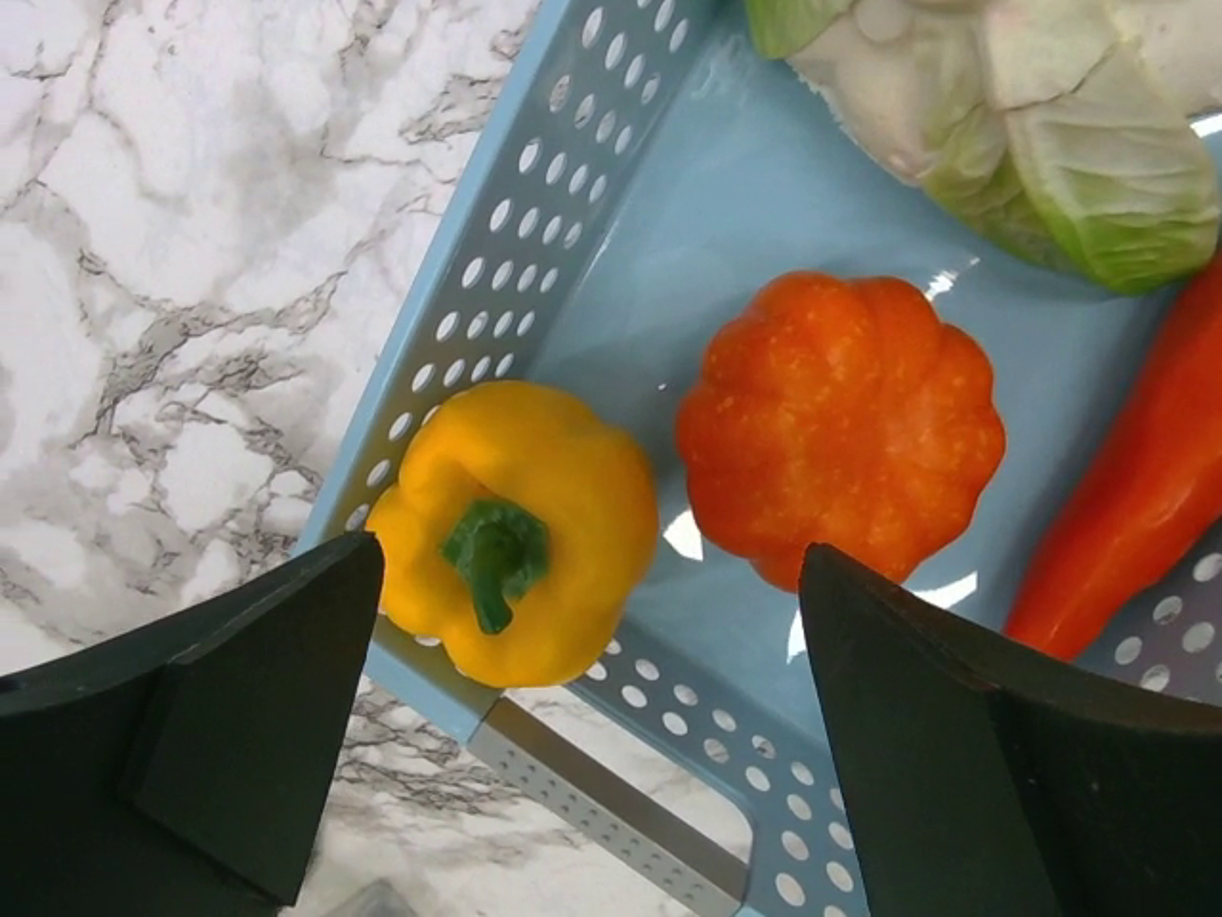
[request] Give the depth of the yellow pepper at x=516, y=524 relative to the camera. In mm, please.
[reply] Roughly 182 mm from the viewpoint.
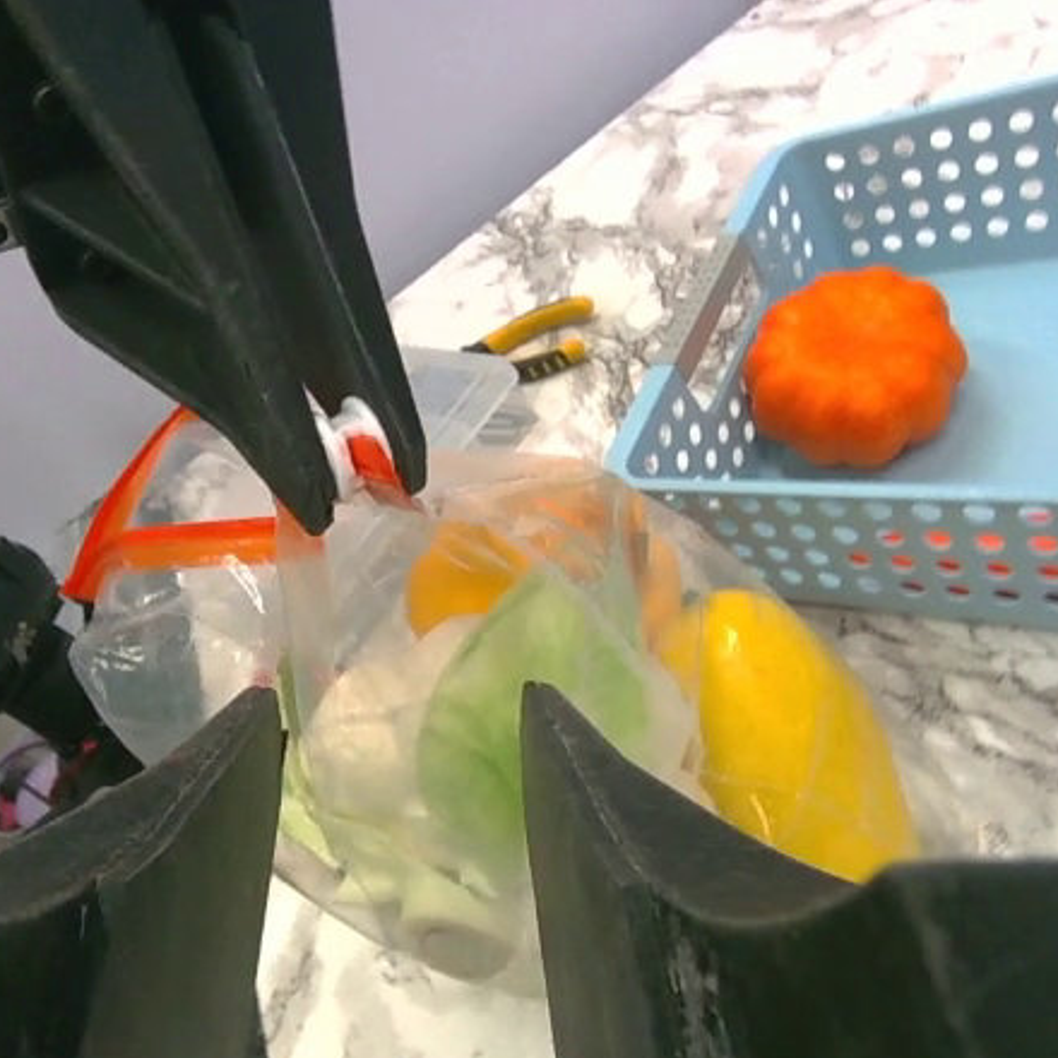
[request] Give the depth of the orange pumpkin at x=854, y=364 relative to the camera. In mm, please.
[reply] Roughly 365 mm from the viewpoint.
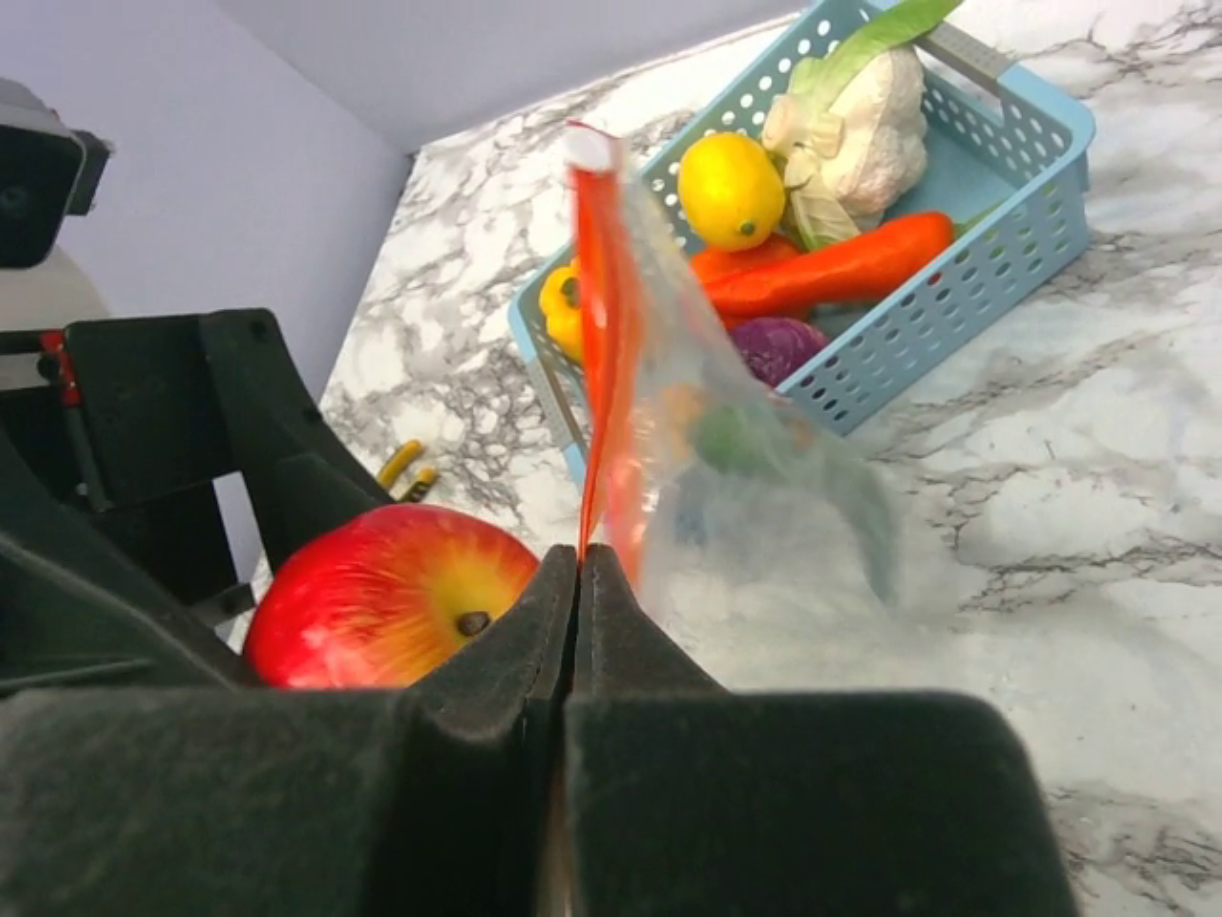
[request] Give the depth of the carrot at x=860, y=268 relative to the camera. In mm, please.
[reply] Roughly 387 mm from the viewpoint.
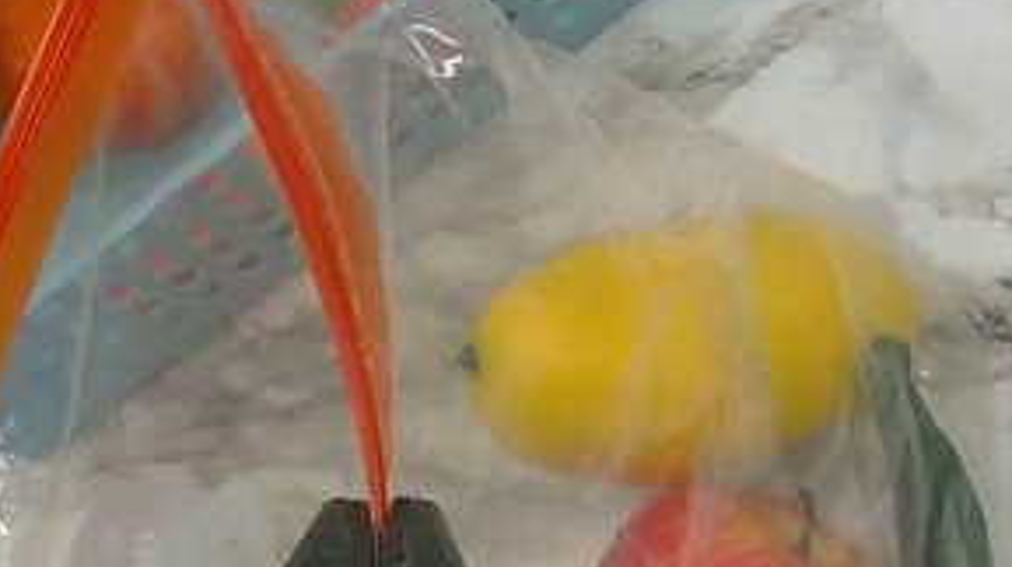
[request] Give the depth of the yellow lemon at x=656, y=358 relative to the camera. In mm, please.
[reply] Roughly 299 mm from the viewpoint.
